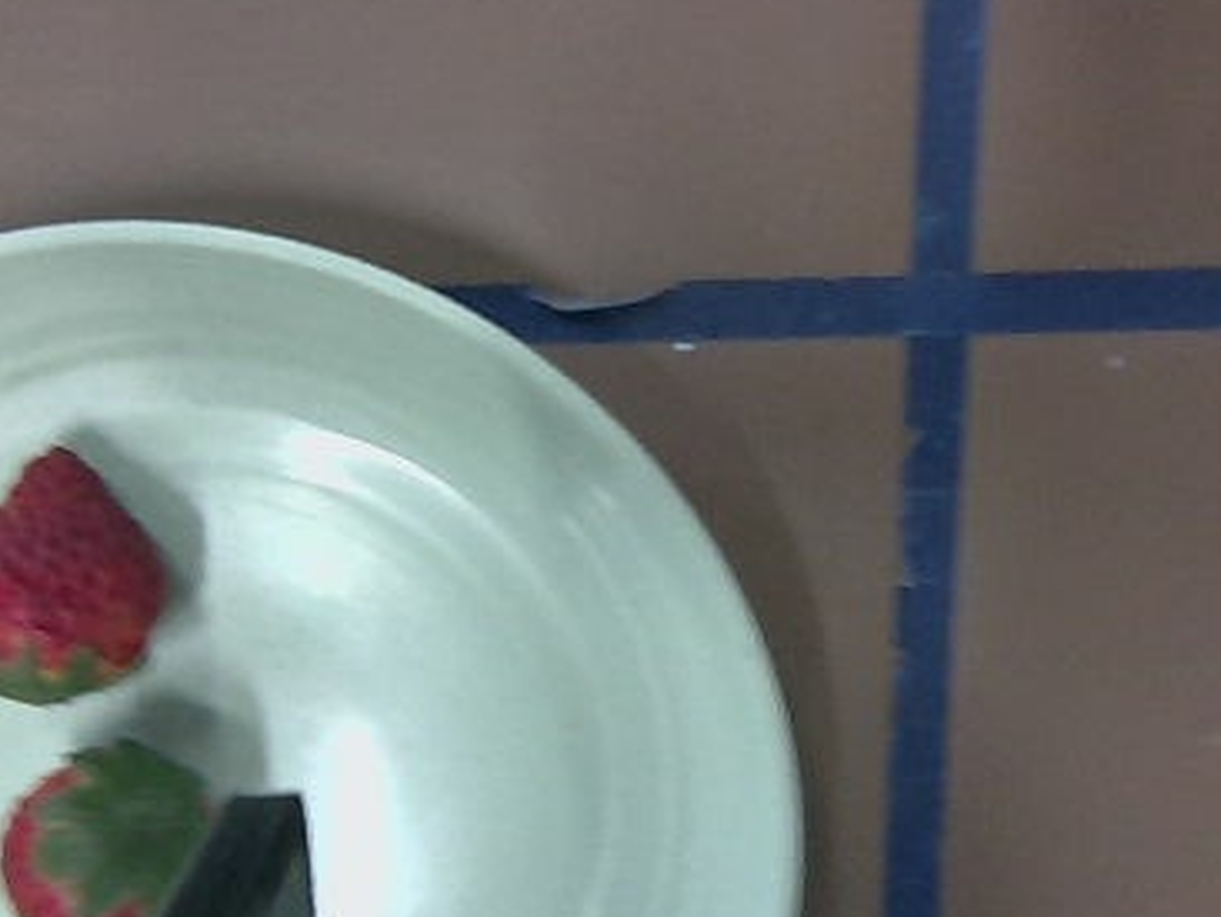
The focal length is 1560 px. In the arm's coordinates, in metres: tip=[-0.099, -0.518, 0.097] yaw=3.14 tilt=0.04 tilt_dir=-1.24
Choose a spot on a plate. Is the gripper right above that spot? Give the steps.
Plate: pixel (455, 621)
Going straight down, the gripper lands at: (759, 617)
Offset right in the image ≈ -0.048 m
Offset up in the image ≈ -0.002 m
Image right, in the arm's axes = (cos(yaw), sin(yaw)) = (cos(3.14), sin(3.14)) = (-1.000, 0.002)
Image up, in the arm's axes = (-sin(yaw), cos(yaw)) = (-0.002, -1.000)
Move = offset right × image right + offset up × image up = -0.048 × (-1.000, 0.002) + (-0.002) × (-0.002, -1.000) = (0.048, 0.002) m
New position = tip + move = (-0.099, -0.518) + (0.048, 0.002) = (-0.051, -0.516) m
Distance to move = √(0.048² + 0.002²) = 0.048 m
Lined up (within 0.02 m)? 0.048 ≥ 0.02, so no
